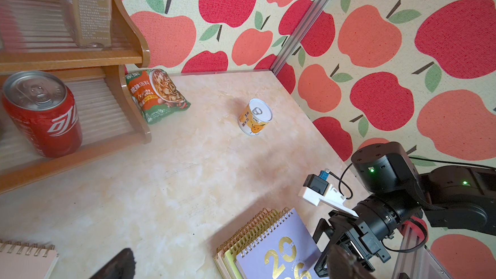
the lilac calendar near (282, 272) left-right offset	Right 3 inches.
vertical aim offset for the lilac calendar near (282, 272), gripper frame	Down 8 inches.
